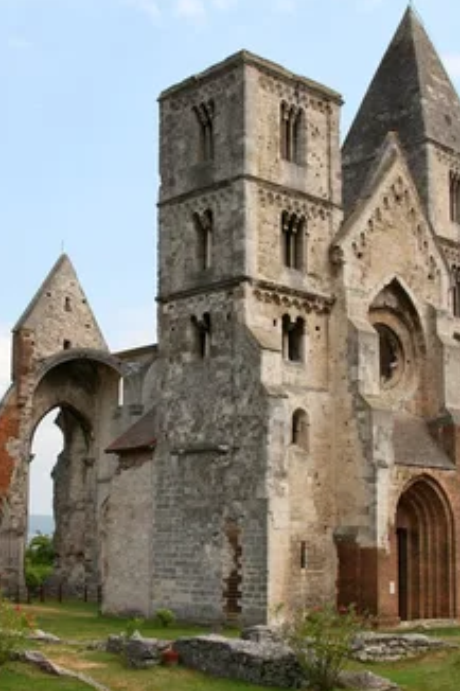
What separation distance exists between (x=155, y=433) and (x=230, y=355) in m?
4.35

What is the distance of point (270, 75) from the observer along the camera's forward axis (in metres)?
33.6

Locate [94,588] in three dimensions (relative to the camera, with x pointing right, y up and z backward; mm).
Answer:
(-5812, -10399, -43700)

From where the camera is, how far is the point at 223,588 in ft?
99.2

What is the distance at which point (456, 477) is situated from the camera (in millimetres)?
35086

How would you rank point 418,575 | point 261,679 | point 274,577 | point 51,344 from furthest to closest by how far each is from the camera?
point 51,344 → point 418,575 → point 274,577 → point 261,679

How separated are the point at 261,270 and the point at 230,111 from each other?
5.39 meters

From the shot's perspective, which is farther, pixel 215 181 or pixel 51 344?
pixel 51 344

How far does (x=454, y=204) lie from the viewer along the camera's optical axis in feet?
140

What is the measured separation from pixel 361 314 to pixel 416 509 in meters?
7.09

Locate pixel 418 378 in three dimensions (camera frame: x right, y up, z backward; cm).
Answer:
(682, -119, -3708)

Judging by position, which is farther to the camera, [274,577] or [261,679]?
[274,577]

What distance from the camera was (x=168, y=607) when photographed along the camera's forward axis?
32.0 metres

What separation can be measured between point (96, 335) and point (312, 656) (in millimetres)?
28523

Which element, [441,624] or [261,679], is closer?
[261,679]

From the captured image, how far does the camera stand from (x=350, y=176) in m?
42.3

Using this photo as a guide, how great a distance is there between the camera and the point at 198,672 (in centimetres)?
2010

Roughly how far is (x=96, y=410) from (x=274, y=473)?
56.5 feet

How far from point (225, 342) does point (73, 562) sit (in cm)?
1766

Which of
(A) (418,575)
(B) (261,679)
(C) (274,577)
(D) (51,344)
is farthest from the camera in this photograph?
(D) (51,344)

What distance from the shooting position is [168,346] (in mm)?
33822

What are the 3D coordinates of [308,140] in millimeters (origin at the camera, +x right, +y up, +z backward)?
(2623, 6834, -34480)

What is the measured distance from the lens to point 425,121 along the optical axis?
136 feet
